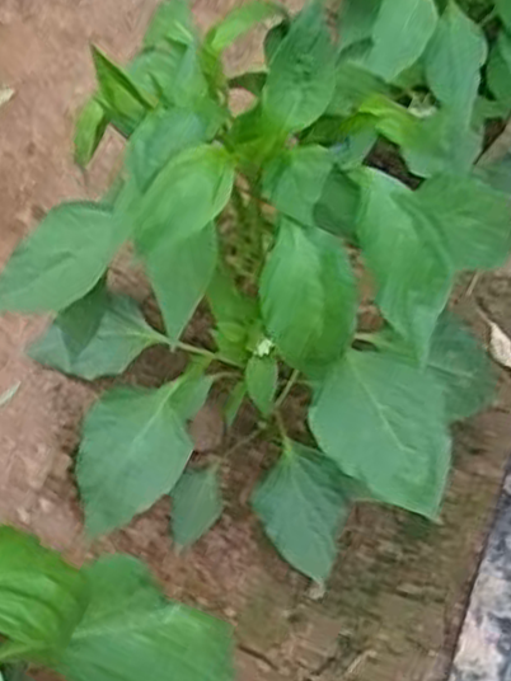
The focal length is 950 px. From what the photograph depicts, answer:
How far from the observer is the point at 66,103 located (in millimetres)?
1282

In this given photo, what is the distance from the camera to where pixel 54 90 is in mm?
1314

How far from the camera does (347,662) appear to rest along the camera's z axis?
76.0 cm

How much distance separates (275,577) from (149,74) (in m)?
0.417

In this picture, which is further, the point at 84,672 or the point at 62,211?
the point at 62,211

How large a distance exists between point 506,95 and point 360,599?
576mm

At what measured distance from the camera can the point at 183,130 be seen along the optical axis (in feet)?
1.920

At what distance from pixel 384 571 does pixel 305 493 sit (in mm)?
119

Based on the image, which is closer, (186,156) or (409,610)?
(186,156)

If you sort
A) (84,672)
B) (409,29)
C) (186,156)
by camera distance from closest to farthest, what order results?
(84,672) → (186,156) → (409,29)

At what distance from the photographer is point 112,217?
0.623 metres

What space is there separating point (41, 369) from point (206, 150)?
1.124 ft

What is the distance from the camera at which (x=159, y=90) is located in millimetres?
652

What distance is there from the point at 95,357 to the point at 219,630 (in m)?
0.405

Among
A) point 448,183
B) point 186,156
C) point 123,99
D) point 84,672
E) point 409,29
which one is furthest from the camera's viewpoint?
point 409,29

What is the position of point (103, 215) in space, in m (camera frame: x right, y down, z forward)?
(-0.100, -0.082, 0.631)

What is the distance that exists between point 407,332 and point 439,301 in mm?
26

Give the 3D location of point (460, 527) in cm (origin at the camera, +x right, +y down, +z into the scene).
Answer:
(18.3, 16.8, 85.1)

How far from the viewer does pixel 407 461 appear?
657 mm

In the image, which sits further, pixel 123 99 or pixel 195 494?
pixel 195 494

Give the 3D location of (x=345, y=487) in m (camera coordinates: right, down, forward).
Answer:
(0.072, 0.119, 0.768)

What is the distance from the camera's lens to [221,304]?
2.549 feet

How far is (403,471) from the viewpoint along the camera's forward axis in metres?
0.657
